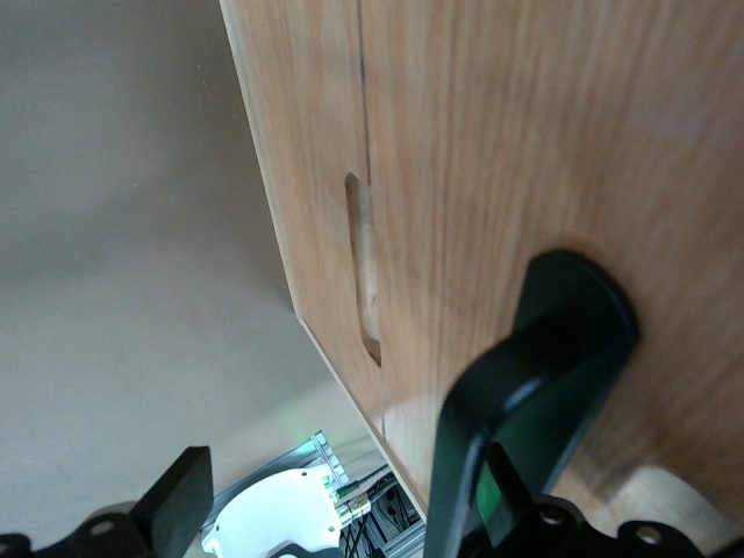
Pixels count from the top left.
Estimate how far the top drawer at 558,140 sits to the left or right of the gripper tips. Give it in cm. 4.9 right
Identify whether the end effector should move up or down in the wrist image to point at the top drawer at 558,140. up
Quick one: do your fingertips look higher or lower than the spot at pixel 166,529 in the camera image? higher
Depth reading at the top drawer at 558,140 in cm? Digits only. 9.1
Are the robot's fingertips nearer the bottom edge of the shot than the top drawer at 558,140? yes
